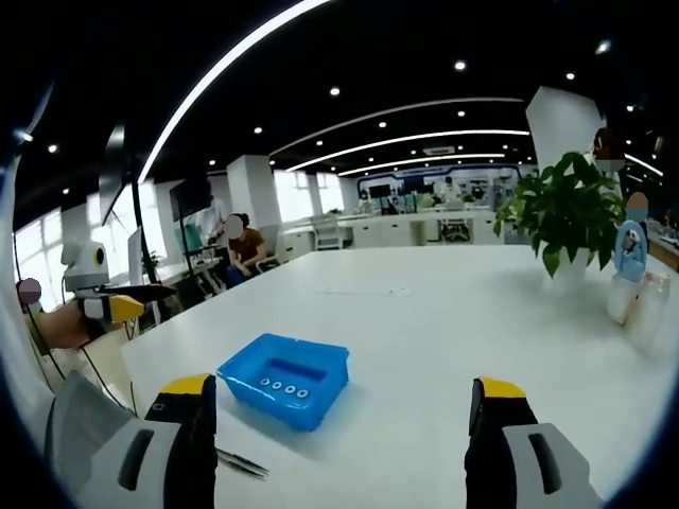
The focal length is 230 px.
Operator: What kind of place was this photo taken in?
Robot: A large open-plan office
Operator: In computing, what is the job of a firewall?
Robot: It monitors network traffic and blocks connections that its rules don't allow.
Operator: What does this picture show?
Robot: A robot's gripper jaws reach over a white table holding a blue tray with small white rings, tweezers and a potted plant, with people and desks in the office behind.
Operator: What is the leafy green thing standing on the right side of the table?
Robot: Plant
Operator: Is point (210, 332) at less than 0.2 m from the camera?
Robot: no
